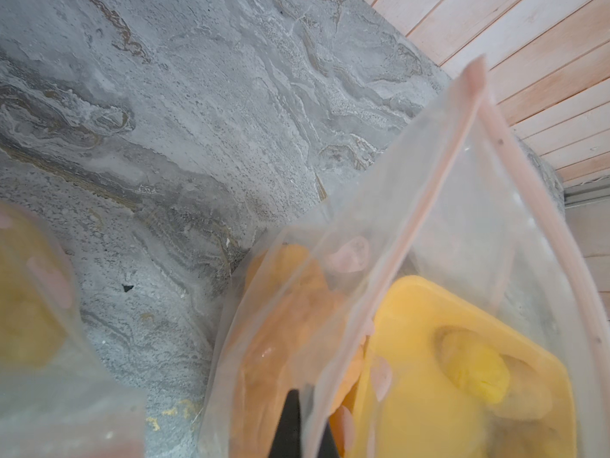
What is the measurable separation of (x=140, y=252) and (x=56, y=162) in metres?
0.078

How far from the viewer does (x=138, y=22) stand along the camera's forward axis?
0.791 feet

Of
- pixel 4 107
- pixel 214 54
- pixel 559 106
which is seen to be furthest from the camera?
pixel 559 106

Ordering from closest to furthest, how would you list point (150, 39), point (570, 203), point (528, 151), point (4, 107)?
point (4, 107)
point (150, 39)
point (528, 151)
point (570, 203)

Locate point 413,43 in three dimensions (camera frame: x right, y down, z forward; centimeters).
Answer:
(16.0, -25.6, 43.5)

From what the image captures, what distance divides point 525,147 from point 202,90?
608 millimetres

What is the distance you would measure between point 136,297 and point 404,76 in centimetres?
40.7

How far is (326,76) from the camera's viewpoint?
0.335 m

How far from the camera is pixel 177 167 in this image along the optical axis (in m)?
0.237

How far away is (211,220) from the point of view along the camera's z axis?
0.799 ft

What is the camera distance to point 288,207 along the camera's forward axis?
0.925 feet

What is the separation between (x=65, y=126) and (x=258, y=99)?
0.511 ft

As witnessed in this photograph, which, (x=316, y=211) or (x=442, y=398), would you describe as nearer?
(x=316, y=211)

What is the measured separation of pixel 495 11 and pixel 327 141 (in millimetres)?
294

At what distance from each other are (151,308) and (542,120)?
0.660 m

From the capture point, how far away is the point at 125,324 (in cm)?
20.2

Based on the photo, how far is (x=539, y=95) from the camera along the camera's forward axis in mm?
481

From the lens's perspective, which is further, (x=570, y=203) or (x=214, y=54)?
(x=570, y=203)

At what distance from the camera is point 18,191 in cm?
18.6

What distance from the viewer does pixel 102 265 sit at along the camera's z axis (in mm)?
201

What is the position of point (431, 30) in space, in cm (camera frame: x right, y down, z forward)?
(18.0, -26.3, 41.8)

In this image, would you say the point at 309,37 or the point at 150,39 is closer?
the point at 150,39

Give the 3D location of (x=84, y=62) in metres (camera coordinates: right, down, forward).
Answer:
(-0.165, -0.116, 0.217)
